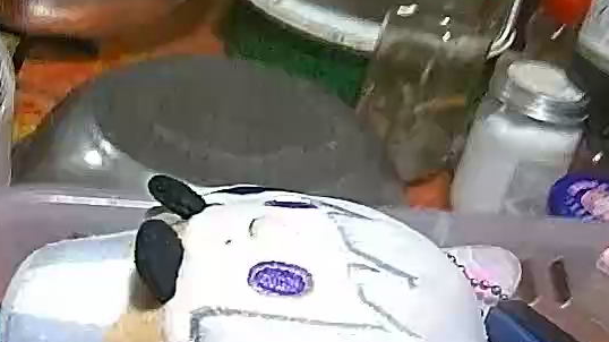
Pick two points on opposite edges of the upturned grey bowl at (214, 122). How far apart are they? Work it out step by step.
Actual size ≈ 18.3 cm
Edge pixels: (42, 122), (372, 133)
Size in pixels = √((372 - 42)² + (133 - 122)²) = 330 px
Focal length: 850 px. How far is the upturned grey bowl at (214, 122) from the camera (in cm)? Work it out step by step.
Distance = focal length · actual size / size in pixels = 850 · 18.3 / 330 = 47.1 cm
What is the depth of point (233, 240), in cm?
13.0
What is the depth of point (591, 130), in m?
0.469
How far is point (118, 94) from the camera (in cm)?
45.7
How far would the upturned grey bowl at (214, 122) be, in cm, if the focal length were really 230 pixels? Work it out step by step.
Distance = focal length · actual size / size in pixels = 230 · 18.3 / 330 = 12.8 cm
